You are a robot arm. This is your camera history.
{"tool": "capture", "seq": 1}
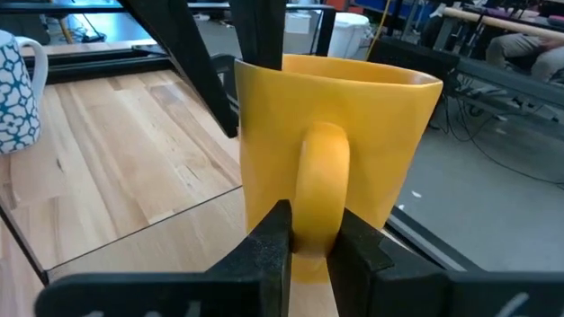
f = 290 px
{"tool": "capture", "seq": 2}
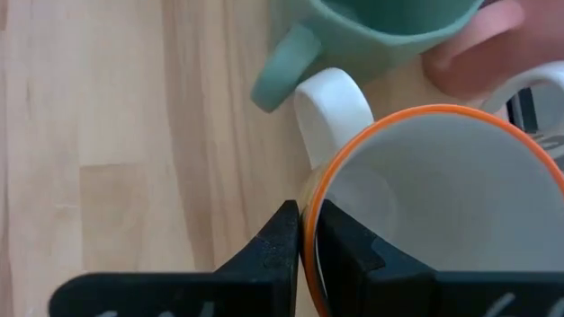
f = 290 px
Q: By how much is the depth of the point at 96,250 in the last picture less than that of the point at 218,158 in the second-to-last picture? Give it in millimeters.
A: 134
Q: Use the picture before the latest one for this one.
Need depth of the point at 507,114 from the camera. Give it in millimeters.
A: 2286
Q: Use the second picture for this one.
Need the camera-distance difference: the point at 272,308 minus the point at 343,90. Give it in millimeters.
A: -66
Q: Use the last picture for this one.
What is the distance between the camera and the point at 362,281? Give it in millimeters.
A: 61
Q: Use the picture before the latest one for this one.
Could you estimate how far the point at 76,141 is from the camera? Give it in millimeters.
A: 332
